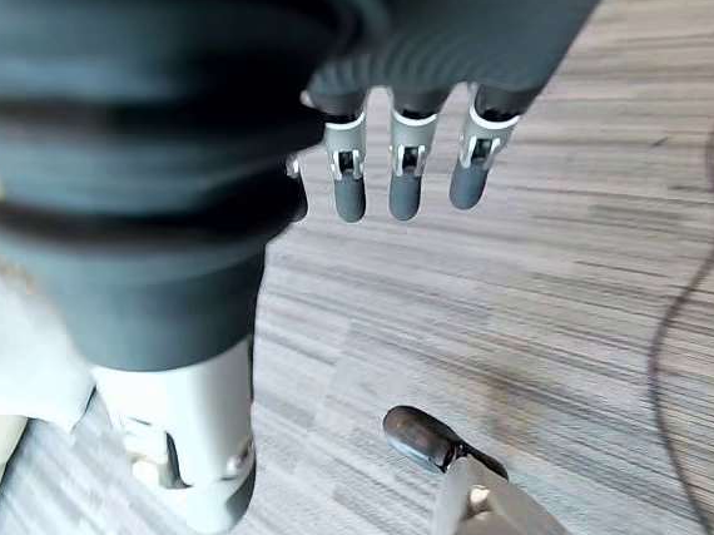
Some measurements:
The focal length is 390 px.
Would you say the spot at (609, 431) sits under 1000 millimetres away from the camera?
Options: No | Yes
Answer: Yes
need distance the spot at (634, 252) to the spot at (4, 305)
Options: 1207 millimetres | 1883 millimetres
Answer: 1207 millimetres
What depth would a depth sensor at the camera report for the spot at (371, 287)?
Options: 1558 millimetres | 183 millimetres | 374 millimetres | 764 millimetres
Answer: 764 millimetres
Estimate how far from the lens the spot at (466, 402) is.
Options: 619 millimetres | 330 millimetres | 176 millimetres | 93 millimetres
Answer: 619 millimetres
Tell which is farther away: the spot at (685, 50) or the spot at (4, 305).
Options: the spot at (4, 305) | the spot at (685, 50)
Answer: the spot at (4, 305)
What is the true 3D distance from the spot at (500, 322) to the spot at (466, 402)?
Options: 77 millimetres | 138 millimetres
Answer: 138 millimetres
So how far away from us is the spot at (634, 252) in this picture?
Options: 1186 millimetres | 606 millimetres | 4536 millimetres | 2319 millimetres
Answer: 606 millimetres
